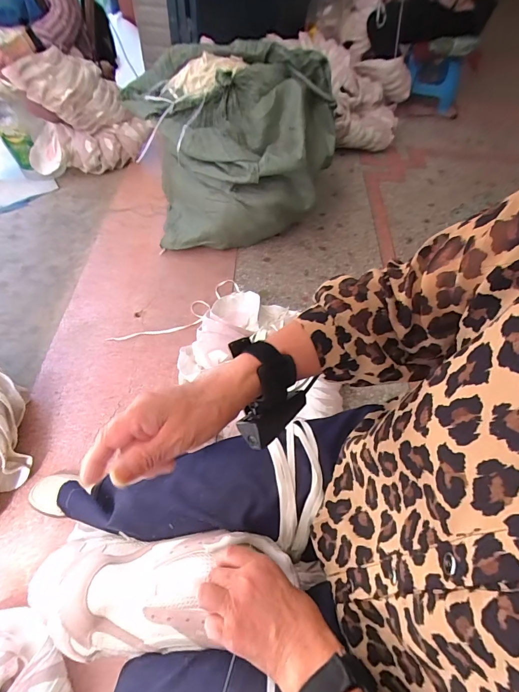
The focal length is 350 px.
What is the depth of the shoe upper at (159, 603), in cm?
38.8
